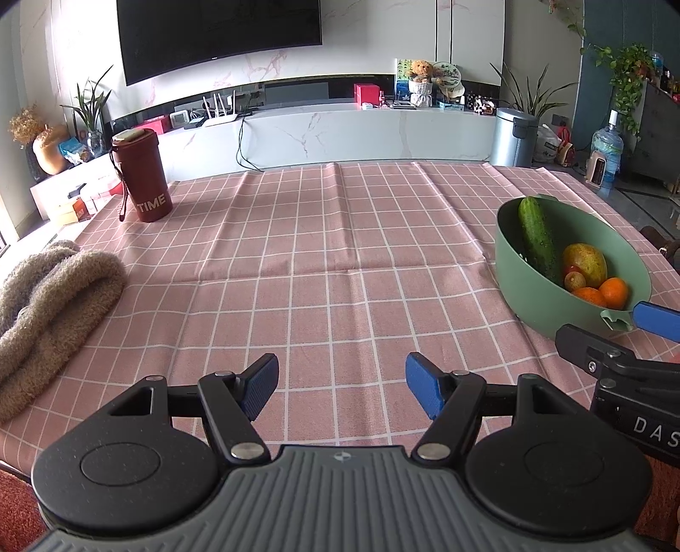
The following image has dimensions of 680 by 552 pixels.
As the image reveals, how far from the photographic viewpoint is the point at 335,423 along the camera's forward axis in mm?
226

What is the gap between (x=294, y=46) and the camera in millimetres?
1365

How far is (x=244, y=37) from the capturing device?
128.2 cm

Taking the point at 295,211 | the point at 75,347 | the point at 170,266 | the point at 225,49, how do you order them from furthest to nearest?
1. the point at 225,49
2. the point at 295,211
3. the point at 170,266
4. the point at 75,347

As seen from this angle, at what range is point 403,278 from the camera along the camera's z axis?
1.134ft

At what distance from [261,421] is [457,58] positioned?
215.8 cm

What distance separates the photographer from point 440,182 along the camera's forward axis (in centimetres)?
54.3

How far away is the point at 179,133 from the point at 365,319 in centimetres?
177.6

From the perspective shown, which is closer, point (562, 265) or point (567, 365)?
point (567, 365)

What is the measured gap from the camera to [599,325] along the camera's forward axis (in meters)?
0.199

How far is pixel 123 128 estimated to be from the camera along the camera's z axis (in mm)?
1604

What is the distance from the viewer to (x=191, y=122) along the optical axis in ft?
5.122

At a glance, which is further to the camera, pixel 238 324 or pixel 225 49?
pixel 225 49

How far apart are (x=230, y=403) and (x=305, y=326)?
22.0 centimetres

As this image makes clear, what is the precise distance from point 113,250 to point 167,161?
1.478 m

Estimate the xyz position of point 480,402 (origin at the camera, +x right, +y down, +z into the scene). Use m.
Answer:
(0.040, 0.035, 0.082)

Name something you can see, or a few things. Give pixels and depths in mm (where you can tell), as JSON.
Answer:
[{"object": "dark red tumbler marked TIME", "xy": [143, 176], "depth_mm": 431}, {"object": "beige fuzzy cloth", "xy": [47, 297]}, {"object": "white TV cabinet", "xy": [340, 132], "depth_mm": 1612}]

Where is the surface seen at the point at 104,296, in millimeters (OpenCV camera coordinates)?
(-291, 16, 311)
